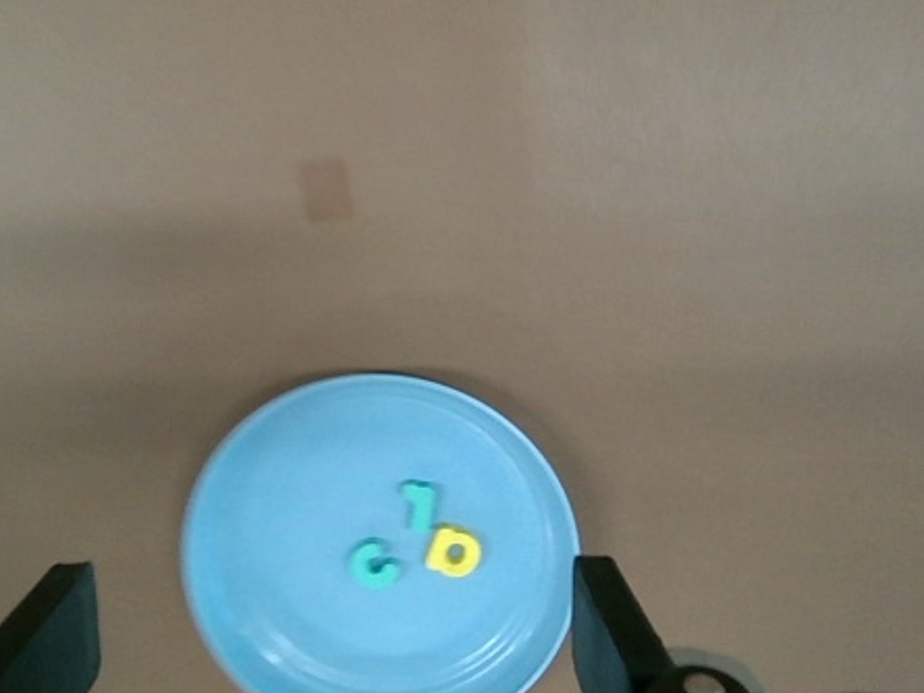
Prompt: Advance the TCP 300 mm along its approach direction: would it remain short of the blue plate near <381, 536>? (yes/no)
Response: no

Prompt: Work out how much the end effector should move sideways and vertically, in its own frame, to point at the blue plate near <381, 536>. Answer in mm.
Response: You'd move 5 mm right and 96 mm down.

